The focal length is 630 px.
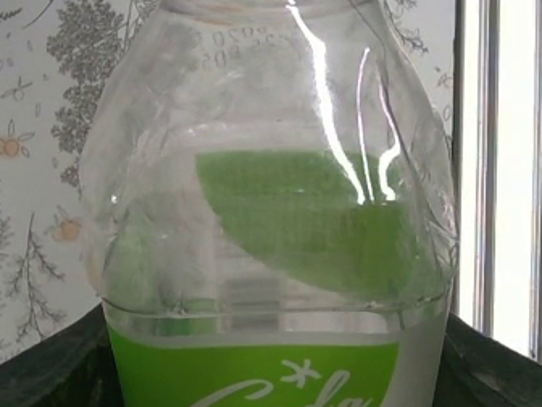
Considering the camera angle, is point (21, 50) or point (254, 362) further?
point (21, 50)

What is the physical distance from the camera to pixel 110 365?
0.327 ft

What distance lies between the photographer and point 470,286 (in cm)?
34.3

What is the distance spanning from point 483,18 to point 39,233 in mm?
280

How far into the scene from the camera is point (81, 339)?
0.10 m

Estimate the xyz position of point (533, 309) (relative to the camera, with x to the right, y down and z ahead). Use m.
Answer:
(0.142, 0.057, 0.340)

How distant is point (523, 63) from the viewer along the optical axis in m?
0.34

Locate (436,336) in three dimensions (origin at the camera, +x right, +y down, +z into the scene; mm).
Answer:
(24, 19, 91)

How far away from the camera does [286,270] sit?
82 mm

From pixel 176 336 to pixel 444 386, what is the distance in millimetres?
41

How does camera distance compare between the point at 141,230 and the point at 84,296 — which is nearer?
the point at 141,230

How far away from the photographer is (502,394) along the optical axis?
0.08m

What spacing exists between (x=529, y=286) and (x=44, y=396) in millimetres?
315

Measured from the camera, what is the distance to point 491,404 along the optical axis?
3.09 inches

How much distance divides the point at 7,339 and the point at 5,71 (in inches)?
6.29

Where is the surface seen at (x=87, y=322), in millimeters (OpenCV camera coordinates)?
(-31, 20, 107)

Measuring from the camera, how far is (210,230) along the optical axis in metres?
0.08

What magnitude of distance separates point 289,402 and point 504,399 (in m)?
0.03

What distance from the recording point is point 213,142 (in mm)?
81

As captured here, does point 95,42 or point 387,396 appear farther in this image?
point 95,42
